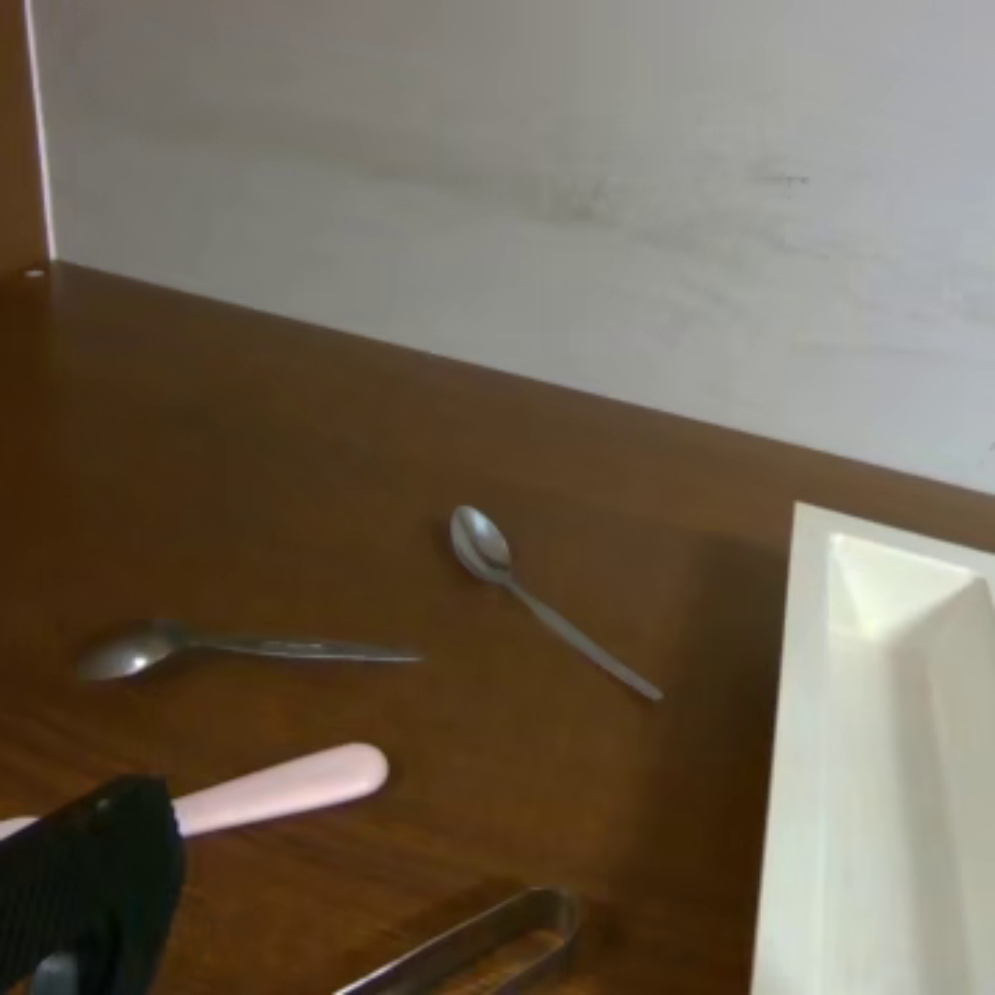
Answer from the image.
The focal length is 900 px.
Tell me whether the steel spoon at (482,548) is left or right of the end effector.

Left.

What's the camera's distance to the steel spoon at (482,548)?

~43.9 cm.

